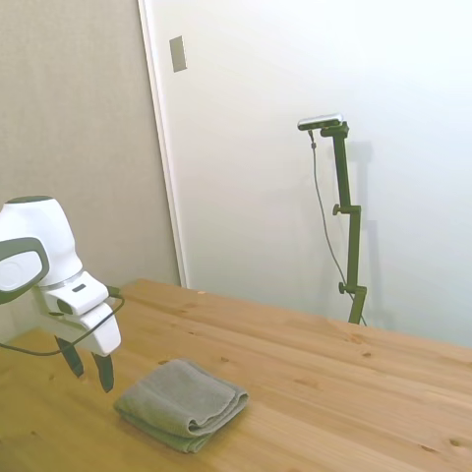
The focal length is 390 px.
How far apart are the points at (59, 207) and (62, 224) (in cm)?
2.6
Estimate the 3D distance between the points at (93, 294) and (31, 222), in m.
0.139
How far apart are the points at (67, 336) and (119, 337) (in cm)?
10.8
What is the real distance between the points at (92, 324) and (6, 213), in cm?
20.3
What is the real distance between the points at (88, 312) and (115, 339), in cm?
6.2
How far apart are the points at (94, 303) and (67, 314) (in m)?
0.051
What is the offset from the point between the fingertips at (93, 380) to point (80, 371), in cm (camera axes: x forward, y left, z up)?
2.3, 3.2, 0.8
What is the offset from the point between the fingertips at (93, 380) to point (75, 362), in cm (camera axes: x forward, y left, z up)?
1.4, 3.8, 2.8
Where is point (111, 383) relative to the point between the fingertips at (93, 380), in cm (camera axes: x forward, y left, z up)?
-3.0, -3.9, 0.6
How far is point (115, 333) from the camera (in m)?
0.605
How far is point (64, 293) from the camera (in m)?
0.588
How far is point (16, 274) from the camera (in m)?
0.520
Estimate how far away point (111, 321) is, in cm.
60.1
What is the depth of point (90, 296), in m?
0.585
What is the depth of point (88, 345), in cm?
61.8
